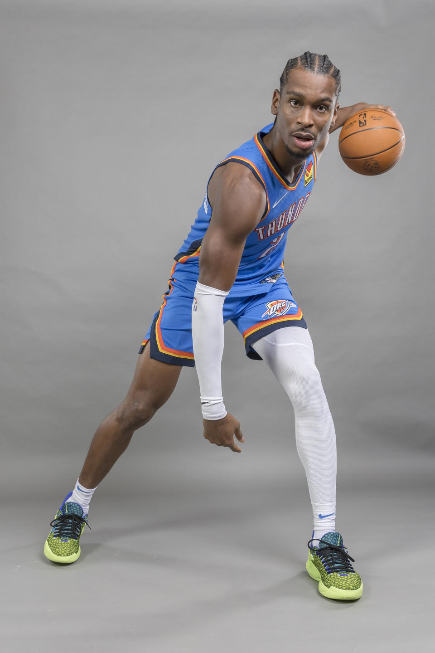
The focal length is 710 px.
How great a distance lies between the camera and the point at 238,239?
112 inches

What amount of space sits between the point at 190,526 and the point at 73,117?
283cm

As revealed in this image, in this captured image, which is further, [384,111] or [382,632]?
[384,111]

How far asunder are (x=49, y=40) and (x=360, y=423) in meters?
3.38

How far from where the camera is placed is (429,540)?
3.69m

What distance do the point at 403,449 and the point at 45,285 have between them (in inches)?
106

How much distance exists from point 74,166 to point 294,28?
1.80m

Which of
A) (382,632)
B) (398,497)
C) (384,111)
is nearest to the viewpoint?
(382,632)

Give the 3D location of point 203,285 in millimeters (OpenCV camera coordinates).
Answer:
(-59, -167, 2916)

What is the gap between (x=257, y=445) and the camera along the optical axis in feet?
15.8

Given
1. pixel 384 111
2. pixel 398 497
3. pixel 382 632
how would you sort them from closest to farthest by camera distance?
pixel 382 632 → pixel 384 111 → pixel 398 497

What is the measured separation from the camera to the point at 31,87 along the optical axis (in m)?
4.84

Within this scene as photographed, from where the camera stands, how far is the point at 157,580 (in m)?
3.27

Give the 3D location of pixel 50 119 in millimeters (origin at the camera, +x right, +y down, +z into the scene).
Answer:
(-1144, -1418, 4844)

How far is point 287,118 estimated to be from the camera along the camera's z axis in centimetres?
297

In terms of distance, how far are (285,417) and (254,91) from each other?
226 centimetres

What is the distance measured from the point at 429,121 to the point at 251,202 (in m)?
2.59

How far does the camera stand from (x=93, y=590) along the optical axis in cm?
315

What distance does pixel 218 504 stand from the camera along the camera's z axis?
4324 millimetres

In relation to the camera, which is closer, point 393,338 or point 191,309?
point 191,309

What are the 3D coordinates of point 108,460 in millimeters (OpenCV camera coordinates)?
(-563, 692, 3654)

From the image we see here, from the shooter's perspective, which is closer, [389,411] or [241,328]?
[241,328]

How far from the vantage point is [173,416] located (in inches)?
188
